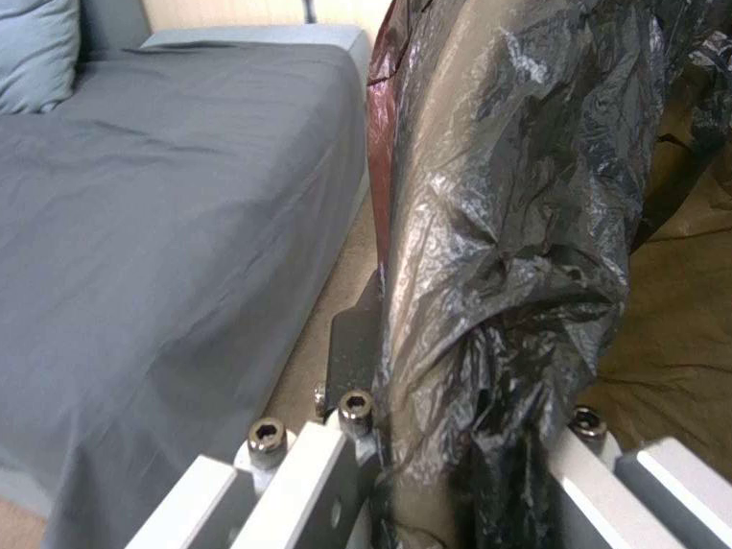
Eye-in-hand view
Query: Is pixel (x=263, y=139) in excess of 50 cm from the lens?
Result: Yes.
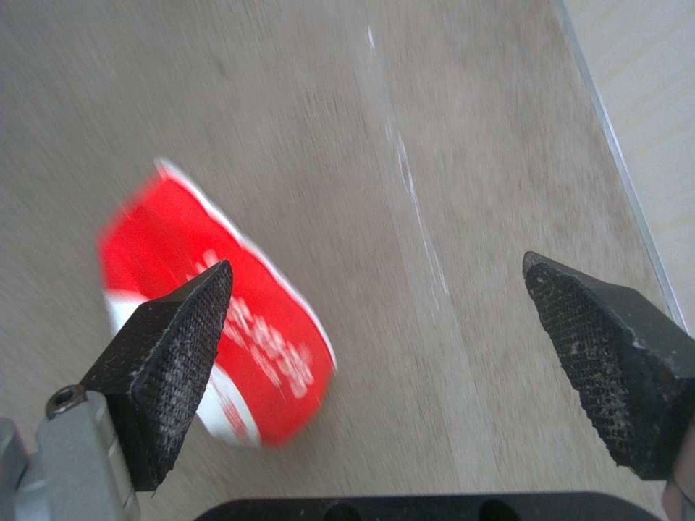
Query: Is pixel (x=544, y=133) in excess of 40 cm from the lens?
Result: Yes.
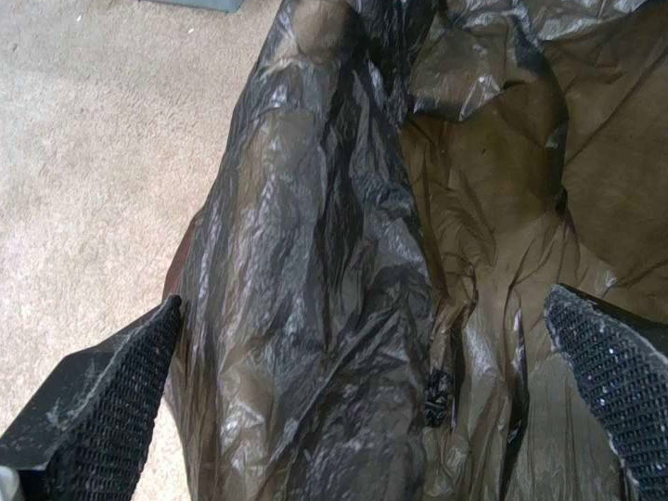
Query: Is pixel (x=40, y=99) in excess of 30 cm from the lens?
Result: Yes.
